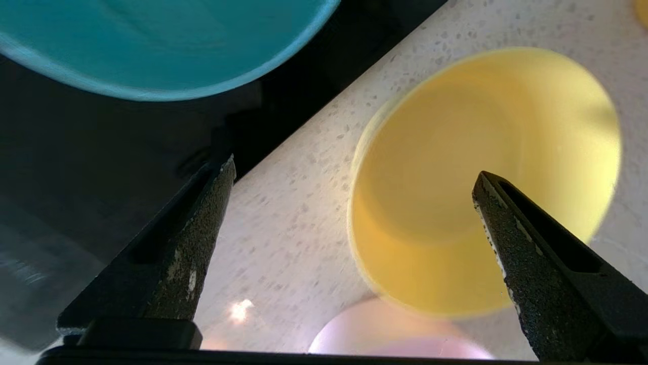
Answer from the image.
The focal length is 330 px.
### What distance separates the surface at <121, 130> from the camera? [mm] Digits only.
149

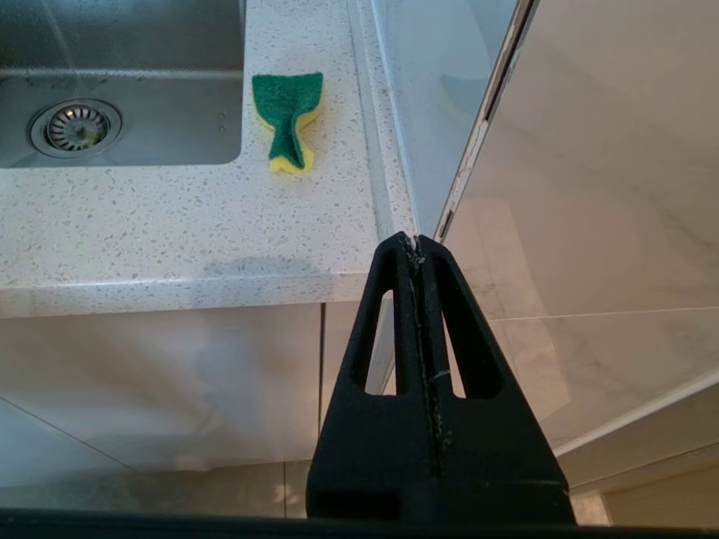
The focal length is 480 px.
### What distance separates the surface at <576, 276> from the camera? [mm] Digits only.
298

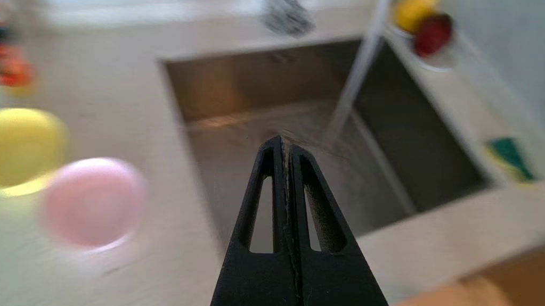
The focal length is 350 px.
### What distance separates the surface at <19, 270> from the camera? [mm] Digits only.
367

